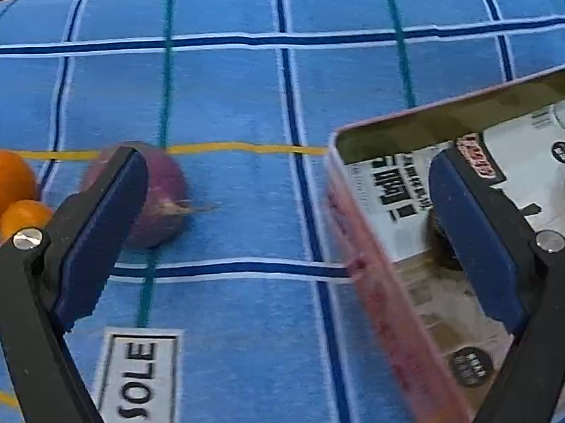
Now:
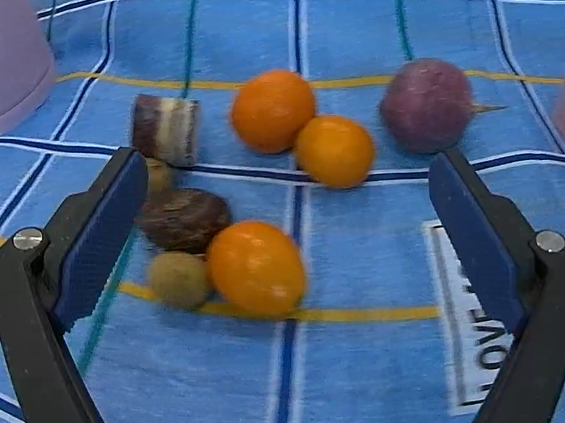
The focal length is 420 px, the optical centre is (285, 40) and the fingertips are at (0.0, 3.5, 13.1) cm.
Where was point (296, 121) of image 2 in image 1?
[0, 203]
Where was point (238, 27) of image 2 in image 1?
[14, 92]
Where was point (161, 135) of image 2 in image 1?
out of view
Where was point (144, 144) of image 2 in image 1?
out of view
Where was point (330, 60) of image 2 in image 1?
[84, 129]
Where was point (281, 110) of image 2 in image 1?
out of view
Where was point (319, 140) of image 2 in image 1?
[7, 227]
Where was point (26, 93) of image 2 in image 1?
out of view
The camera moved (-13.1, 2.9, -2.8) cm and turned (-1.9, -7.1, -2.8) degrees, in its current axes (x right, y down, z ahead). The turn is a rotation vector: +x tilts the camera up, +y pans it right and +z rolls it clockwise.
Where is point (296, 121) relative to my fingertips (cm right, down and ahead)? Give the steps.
In image 1: (0, 203)
Lens distortion: too large to triangulate
Depth by eye ≈ 21.1 cm
Right of the camera = (x - centre x) · depth / focal length = (296 - 285) · 21.1 / 420 = 0.6 cm
Down from the camera = (y - centre y) · depth / focal length = (121 - 40) · 21.1 / 420 = 4.1 cm
From the fingertips = (right, down, depth) - fingertips = (0.6, 4.1, 21.1) - (0.0, 3.5, 13.1) = (0.6, 0.6, 8.0) cm
Between the fingers? no
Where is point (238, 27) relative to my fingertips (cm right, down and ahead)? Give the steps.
In image 1: (14, 92)
Lens distortion: too large to triangulate
Depth by eye ≈ 30.6 cm
Right of the camera = (x - centre x) · depth / focal length = (238 - 285) · 30.6 / 420 = -3.4 cm
Down from the camera = (y - centre y) · depth / focal length = (27 - 40) · 30.6 / 420 = -0.9 cm
From the fingertips = (right, down, depth) - fingertips = (-3.4, -0.9, 30.6) - (0.0, 3.5, 13.1) = (-3.4, -4.4, 17.5) cm
Between the fingers? no
